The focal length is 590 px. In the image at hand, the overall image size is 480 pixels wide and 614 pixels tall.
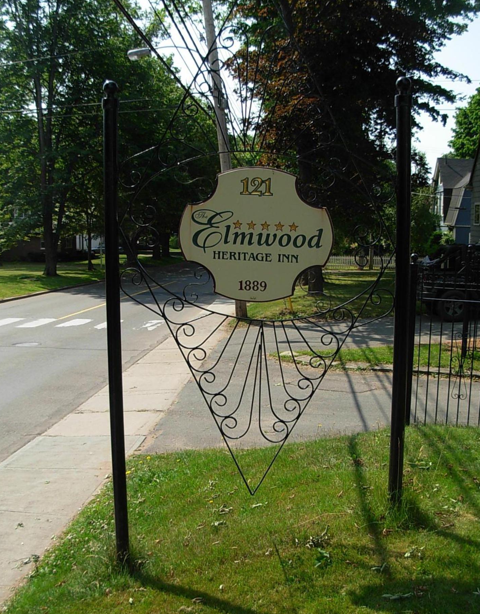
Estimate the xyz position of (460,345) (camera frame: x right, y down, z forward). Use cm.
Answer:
(454, 80, 1215)

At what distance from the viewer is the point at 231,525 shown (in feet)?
14.2

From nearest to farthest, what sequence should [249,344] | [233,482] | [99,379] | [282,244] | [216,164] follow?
[282,244] < [233,482] < [99,379] < [249,344] < [216,164]

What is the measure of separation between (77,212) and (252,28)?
20.0 meters

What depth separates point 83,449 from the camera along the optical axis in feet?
22.2

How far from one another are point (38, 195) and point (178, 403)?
24.9 m

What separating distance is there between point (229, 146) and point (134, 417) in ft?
12.3

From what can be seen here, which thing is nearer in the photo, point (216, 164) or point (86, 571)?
point (86, 571)

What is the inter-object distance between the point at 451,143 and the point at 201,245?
65191 mm

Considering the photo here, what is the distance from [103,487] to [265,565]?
2.33m

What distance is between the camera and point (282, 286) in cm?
416

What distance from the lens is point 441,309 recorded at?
24.6 ft

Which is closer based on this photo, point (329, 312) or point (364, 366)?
point (329, 312)

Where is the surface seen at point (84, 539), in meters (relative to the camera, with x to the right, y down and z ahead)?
(-1.17, 1.75, 4.48)

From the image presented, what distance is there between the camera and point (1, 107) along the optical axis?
30334 mm

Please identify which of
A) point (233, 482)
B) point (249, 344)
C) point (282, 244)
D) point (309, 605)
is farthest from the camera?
point (249, 344)

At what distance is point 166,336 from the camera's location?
15.5 meters

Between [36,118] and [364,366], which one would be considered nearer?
[364,366]

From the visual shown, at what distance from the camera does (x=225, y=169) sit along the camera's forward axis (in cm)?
1470

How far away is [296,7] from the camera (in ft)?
56.8

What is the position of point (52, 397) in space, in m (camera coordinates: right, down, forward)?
(-2.91, 1.40, 9.25)

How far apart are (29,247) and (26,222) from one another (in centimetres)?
1889

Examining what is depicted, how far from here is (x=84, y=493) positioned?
18.0 ft
